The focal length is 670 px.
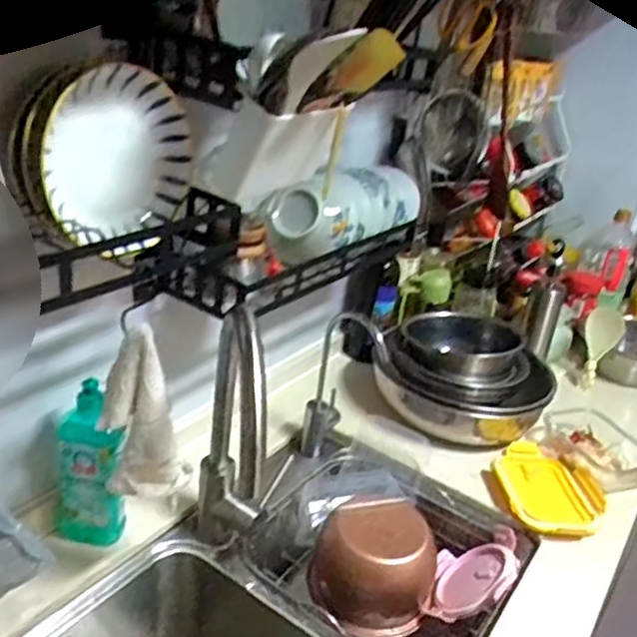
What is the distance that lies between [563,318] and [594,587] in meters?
0.73

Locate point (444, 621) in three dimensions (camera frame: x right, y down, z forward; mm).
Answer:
(159, 380, 843)

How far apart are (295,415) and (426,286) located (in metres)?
0.42

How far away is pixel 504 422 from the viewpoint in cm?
104.9

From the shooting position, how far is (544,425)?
1.08m

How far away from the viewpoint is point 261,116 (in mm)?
619

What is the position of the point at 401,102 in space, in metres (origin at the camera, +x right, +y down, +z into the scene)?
(0.144, -0.373, 1.160)

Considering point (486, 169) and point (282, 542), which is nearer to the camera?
point (282, 542)

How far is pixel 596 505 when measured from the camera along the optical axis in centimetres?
97.0

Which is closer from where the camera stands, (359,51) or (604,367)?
(359,51)

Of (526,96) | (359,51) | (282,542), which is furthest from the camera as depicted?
(526,96)

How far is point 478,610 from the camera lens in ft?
2.68

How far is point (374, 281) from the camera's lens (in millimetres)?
1235

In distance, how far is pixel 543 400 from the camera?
1.08 metres

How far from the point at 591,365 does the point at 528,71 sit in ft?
1.98

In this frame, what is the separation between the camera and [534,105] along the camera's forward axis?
1.41m

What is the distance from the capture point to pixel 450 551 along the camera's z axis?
93.8 cm

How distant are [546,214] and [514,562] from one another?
1.00 metres

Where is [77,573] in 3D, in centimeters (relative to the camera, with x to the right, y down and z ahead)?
(-27.9, 29.5, 77.7)

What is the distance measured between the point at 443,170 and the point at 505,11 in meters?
0.27

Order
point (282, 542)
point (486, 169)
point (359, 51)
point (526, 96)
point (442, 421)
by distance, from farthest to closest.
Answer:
point (526, 96)
point (486, 169)
point (442, 421)
point (282, 542)
point (359, 51)

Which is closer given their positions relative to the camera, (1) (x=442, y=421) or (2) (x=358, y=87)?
(2) (x=358, y=87)

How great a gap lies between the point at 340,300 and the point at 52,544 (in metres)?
0.68
